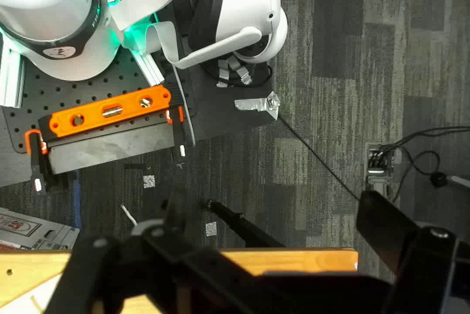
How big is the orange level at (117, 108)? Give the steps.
True size: about 20.1 cm
Opposite edges: (49, 127), (170, 95)
Size in pixels = sqrt((170 - 49)^2 + (127 - 95)^2) = 125 px
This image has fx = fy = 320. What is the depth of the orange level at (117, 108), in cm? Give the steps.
Depth = focal length * true size / size in pixels = 320 * 20.1 / 125 = 51.5 cm
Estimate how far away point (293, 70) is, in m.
1.494
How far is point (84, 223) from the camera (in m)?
1.344
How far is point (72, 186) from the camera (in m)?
1.330
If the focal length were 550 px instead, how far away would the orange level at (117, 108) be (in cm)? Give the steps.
Depth = focal length * true size / size in pixels = 550 * 20.1 / 125 = 88.4 cm
